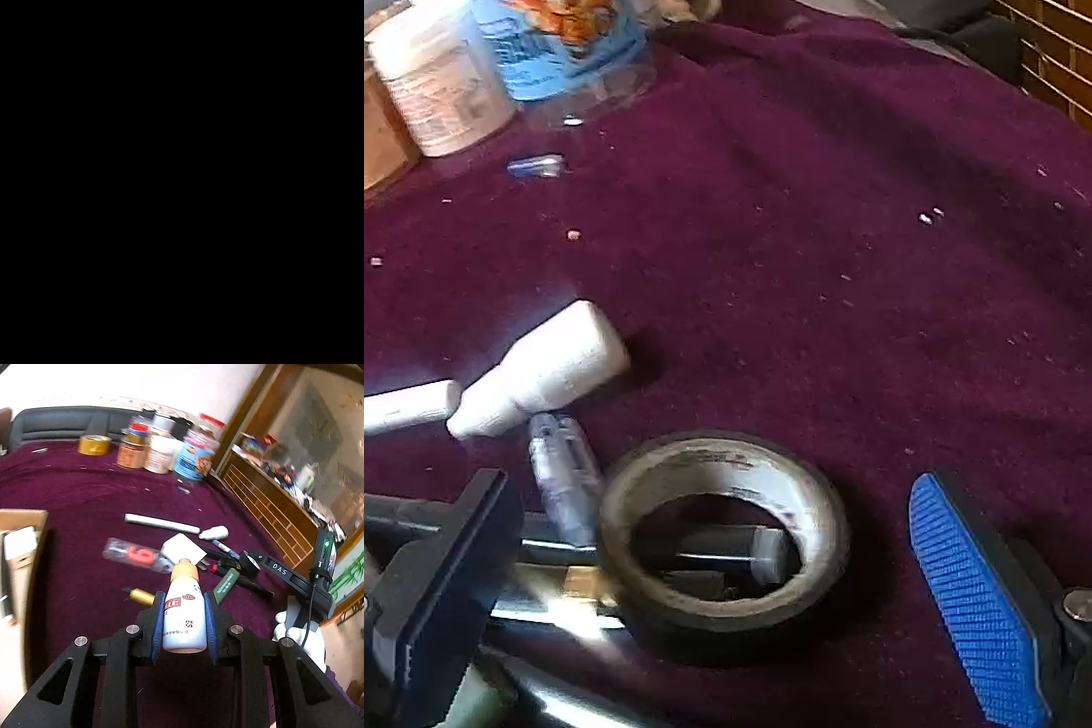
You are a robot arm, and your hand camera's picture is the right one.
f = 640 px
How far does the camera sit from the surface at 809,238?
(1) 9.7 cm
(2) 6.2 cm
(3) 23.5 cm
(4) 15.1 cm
(3)
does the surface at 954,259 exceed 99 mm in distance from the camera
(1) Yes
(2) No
(1)
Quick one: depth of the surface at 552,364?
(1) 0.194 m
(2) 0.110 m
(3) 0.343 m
(1)
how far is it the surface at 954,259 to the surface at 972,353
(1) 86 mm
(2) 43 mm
(2)
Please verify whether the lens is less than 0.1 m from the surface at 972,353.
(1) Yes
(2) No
(2)
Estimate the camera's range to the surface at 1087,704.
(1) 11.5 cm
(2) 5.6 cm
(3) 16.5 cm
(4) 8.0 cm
(2)
